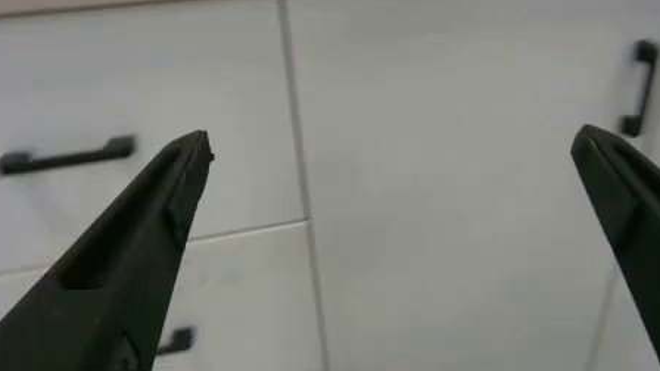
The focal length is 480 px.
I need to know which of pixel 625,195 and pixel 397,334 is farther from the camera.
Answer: Pixel 397,334 is further away.
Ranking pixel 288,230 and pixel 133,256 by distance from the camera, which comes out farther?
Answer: Pixel 288,230 is further away.
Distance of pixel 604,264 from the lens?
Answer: The camera is 60.6 cm from pixel 604,264.
